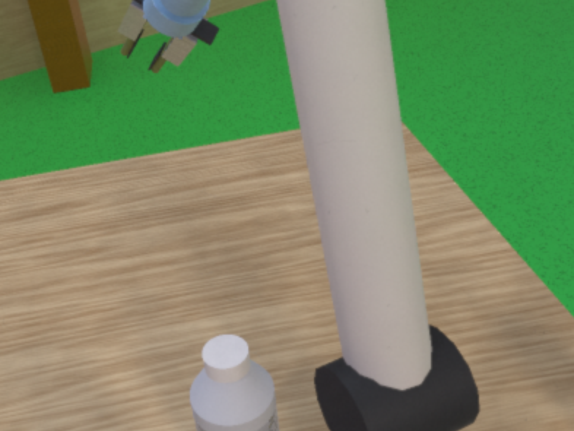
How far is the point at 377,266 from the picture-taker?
0.34m

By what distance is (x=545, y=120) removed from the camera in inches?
88.52

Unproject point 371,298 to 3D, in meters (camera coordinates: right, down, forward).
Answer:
(0.043, 0.043, 0.343)

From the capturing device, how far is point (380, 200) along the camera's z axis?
325mm

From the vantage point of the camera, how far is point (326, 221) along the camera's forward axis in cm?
33.9

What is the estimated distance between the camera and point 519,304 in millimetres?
616

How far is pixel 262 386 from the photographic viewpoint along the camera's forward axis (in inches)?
16.91

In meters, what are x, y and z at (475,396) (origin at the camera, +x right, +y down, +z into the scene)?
(0.103, 0.100, 0.377)

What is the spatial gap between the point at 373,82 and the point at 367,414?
0.17m

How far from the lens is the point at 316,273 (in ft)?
2.19

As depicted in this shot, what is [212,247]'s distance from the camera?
0.72m
